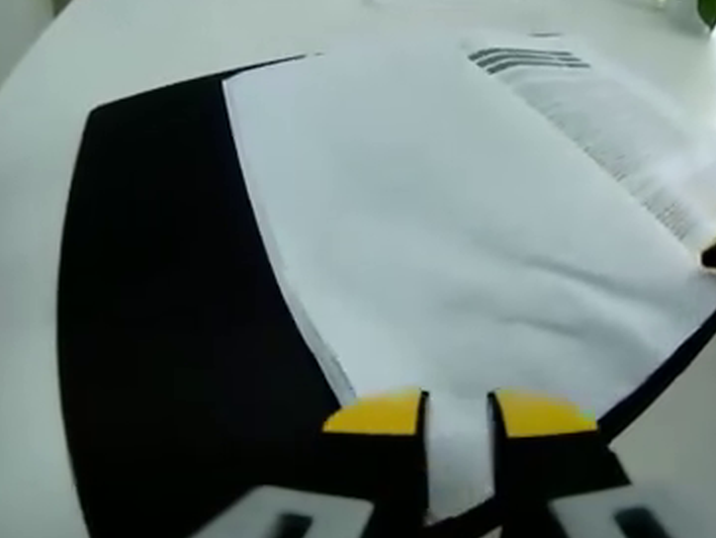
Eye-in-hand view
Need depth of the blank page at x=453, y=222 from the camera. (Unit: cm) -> 18.9
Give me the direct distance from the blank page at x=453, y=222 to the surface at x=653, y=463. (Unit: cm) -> 13.9
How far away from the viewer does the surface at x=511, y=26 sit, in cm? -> 37.5
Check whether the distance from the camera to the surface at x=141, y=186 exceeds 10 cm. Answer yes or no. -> yes
